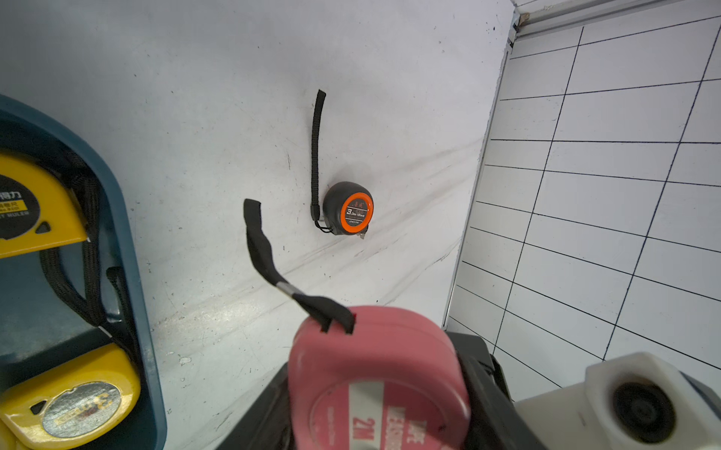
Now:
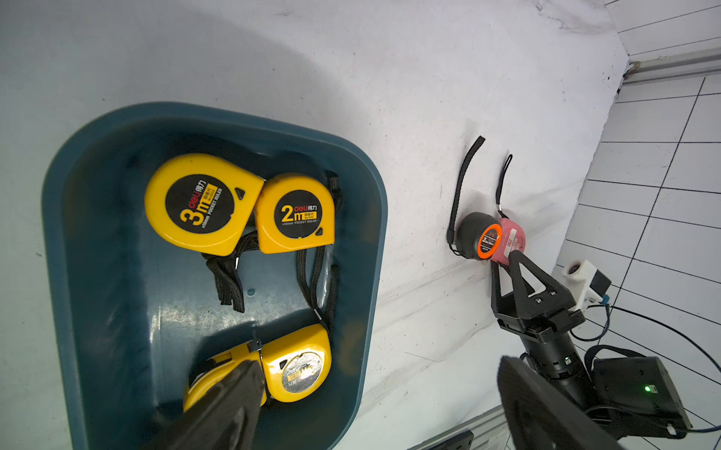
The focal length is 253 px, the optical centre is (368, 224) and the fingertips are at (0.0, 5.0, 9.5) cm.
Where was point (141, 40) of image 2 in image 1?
out of view
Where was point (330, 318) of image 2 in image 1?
[131, 332]
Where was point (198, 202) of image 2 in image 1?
out of view
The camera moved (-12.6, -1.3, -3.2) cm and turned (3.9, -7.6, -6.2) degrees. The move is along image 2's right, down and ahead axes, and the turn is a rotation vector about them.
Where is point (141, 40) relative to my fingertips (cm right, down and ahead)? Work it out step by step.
In image 1: out of view, so can't triangulate
Depth ≈ 14.2 cm
Right of the camera ≈ -12.8 cm
Down from the camera ≈ -9.7 cm
Offset = (right, down, depth) − fingertips = (-12.8, -9.7, 14.2) − (0.0, 5.0, 9.5) = (-12.8, -14.7, 4.7) cm
If I closed now, would that point be between the fingertips? no
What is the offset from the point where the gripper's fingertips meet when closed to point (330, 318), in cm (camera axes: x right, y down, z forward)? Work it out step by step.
In image 1: (131, 332)
Lens distortion: small
With the camera's turn undone = (131, 332) rotated by (-3.9, 7.6, 6.2) degrees = (172, 317)
Parallax in x = 172 − 330 = -158 px
Pixels from centre = 172 − 368 = -196 px
Depth = (focal length × move right − pixels from centre × move ahead) / parallax = (253 × (-12.6) − (-196) × (-3.2)) / (-158) = (-3187.8 − 627.2) / (-158) = -3815 / (-158) = 24.1 cm
Right of the camera ≈ -3.6 cm
Down from the camera ≈ 8.4 cm
Offset = (right, down, depth) − fingertips = (-3.6, 8.4, 24.1) − (0.0, 5.0, 9.5) = (-3.6, 3.4, 14.6) cm
If I closed now, would that point be between the fingertips? no
